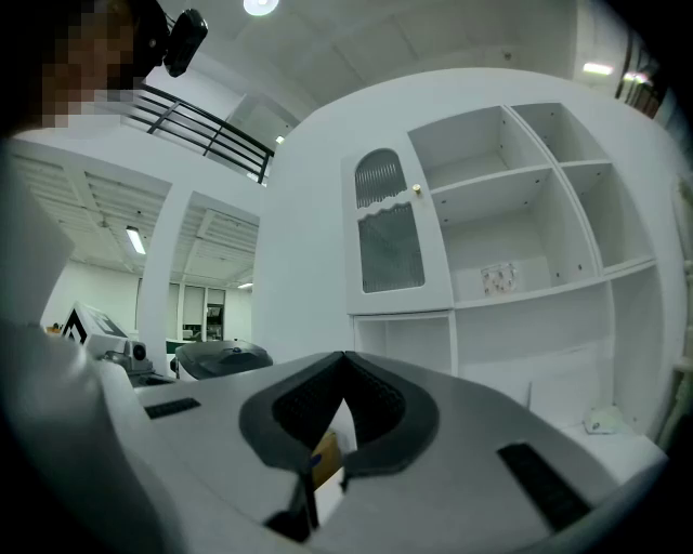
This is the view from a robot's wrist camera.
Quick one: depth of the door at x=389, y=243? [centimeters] Roughly 45.4 centimeters
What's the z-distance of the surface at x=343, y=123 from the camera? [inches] Roughly 44.3 inches
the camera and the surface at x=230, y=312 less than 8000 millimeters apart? Yes
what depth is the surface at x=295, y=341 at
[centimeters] Roughly 96.6 centimeters
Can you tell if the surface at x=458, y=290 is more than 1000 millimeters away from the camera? No
